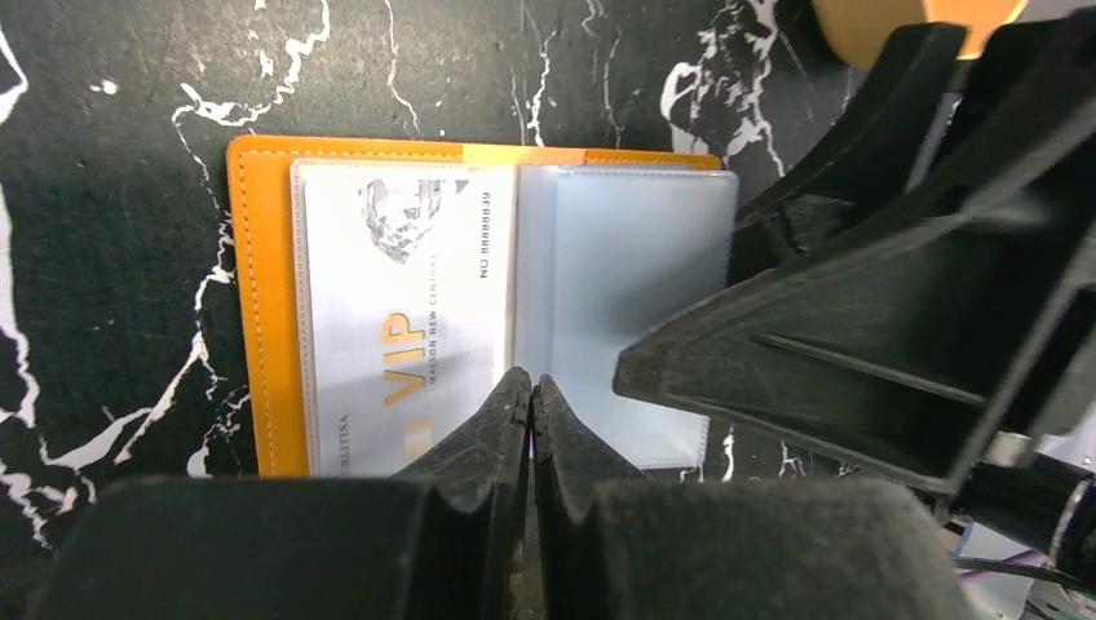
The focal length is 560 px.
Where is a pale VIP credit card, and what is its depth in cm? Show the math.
Position in the image: (401, 225)
Endpoints: (300, 318), (509, 318)
Span in pixels = 509 - 300 = 209 px
Physical span ≈ 5.9 cm
Depth = focal length * physical span / span in pixels = 560 * 5.9 / 209 = 15.8 cm
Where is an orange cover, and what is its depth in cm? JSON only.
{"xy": [264, 155], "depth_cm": 12.9}
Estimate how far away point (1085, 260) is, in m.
0.104
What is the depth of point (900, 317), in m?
0.126
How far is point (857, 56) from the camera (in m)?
0.214
